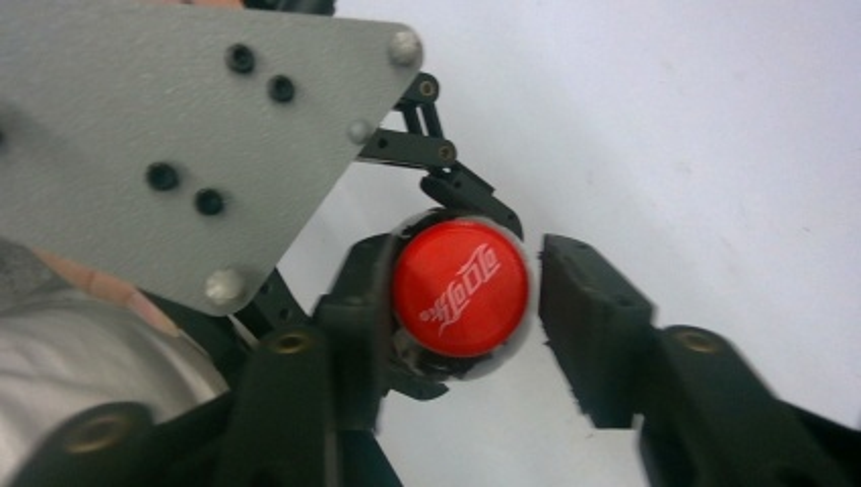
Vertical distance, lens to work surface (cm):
31
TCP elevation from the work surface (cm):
19
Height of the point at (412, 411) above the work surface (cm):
0
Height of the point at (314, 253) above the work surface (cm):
0
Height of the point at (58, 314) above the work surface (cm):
3
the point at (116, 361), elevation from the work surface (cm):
3
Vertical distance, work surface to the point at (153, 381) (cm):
3
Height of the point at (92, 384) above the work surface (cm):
5
